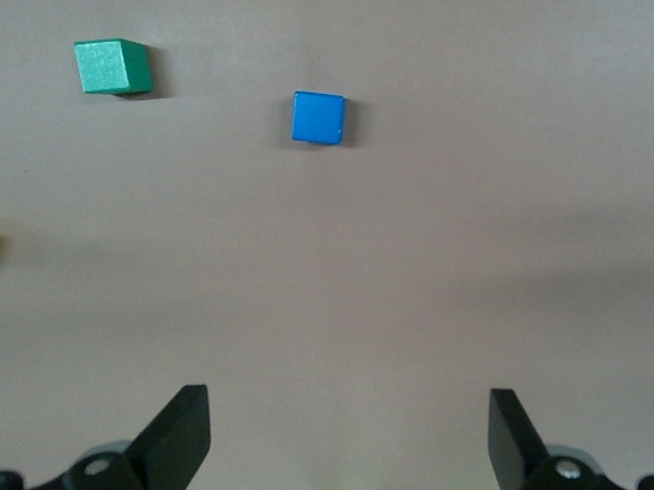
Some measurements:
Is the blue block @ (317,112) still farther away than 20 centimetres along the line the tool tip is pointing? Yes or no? yes
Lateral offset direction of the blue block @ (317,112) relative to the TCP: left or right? Left, that's it.
